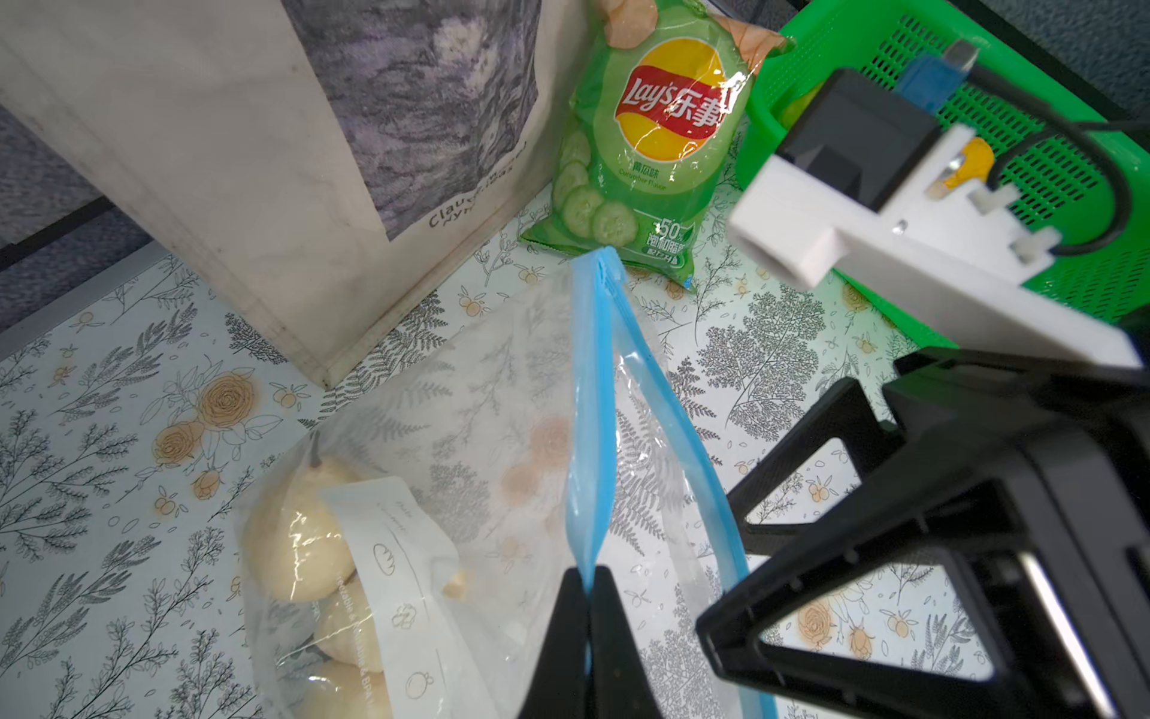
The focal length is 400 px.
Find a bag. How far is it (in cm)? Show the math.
Position in the image: (660, 96)
Edges: (571, 105), (723, 162)
Size in the image = √((723 − 571)² + (162 − 105)²) = 162 px
Actual size ≈ 12.5 cm
Distance = focal length × actual size ÷ size in the image = 400 × 12.5 ÷ 162 = 30.9 cm
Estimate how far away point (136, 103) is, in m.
0.148
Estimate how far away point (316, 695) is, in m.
0.243
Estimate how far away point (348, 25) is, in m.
0.157
